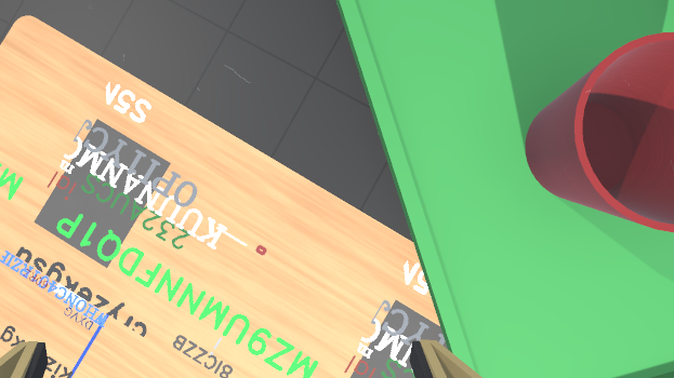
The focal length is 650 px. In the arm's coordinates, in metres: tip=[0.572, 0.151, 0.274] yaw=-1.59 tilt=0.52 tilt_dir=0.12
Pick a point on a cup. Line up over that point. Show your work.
Cup: pixel (630, 135)
Going straight down, the gripper lands at: (261, 263)
Offset right in the image ≈ 0.184 m
Offset up in the image ≈ 0.065 m
Image right, in the arm's axes = (cos(yaw), sin(yaw)) = (cos(-1.59), sin(-1.59)) = (-0.019, -1.000)
Image up, in the arm's axes = (-sin(yaw), cos(yaw)) = (1.000, -0.019)
Move = offset right × image right + offset up × image up = 0.184 × (-0.019, -1.000) + 0.065 × (1.000, -0.019) = (0.062, -0.185) m
New position = tip + move = (0.572, 0.151) + (0.062, -0.185) = (0.634, -0.034) m
Distance to move = √(0.062² + (-0.185)²) = 0.195 m
Already lined up (within 0.02 m)? 0.195 ≥ 0.02, so no
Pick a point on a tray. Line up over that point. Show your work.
Tray: pixel (464, 104)
Going straight down, the gripper lands at: (261, 263)
Offset right in the image ≈ 0.104 m
Offset up in the image ≈ 0.082 m
Image right, in the arm's axes = (cos(yaw), sin(yaw)) = (cos(-1.59), sin(-1.59)) = (-0.019, -1.000)
Image up, in the arm's axes = (-sin(yaw), cos(yaw)) = (1.000, -0.019)
Move = offset right × image right + offset up × image up = 0.104 × (-0.019, -1.000) + 0.082 × (1.000, -0.019) = (0.080, -0.106) m
New position = tip + move = (0.572, 0.151) + (0.080, -0.106) = (0.652, 0.045) m
Distance to move = √(0.080² + (-0.106)²) = 0.133 m
Already lined up (within 0.02 m)? 0.133 ≥ 0.02, so no
